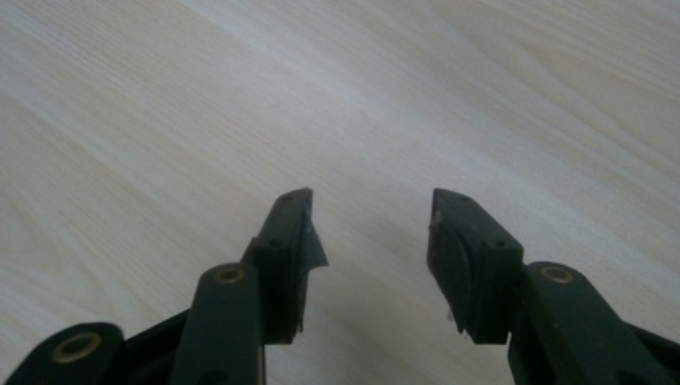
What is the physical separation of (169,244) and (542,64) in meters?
0.177

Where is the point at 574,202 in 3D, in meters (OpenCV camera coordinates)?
(0.094, 0.004, 0.139)

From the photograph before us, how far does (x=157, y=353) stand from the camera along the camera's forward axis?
2.46 inches

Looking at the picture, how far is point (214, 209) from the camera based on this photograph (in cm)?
15.0

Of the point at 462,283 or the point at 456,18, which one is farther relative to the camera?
the point at 456,18

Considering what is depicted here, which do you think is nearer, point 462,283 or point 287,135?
point 462,283

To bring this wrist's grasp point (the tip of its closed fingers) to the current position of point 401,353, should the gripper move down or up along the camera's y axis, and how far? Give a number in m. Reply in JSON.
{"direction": "down", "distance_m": 0.057}

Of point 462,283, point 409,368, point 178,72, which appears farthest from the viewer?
point 178,72

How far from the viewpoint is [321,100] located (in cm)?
15.3

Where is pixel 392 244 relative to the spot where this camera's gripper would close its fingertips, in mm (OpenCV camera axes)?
(13, 15, 30)

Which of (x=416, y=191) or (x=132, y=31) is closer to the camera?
(x=416, y=191)

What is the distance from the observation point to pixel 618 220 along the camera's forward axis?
13.6cm

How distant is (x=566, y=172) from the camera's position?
14.0cm

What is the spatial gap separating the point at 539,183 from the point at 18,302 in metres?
0.227

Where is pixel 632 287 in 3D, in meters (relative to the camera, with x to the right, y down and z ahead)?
(0.112, 0.037, 0.132)

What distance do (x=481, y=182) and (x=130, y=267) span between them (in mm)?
153

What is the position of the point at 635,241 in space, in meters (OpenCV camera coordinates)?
(0.115, 0.019, 0.135)

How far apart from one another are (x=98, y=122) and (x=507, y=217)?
185 millimetres

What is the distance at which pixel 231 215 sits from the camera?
149mm

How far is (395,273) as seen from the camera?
0.461ft

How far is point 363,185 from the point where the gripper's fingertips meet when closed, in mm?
35

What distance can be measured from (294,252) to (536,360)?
50 millimetres

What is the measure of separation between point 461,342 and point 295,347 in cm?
6.5

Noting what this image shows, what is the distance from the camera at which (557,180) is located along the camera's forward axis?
0.140 metres

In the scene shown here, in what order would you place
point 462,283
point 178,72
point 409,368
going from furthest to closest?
point 178,72 → point 409,368 → point 462,283

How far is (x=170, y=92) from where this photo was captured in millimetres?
159

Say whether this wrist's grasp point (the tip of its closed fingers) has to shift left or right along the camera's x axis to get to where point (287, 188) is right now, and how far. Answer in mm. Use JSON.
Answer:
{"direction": "left", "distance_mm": 31}
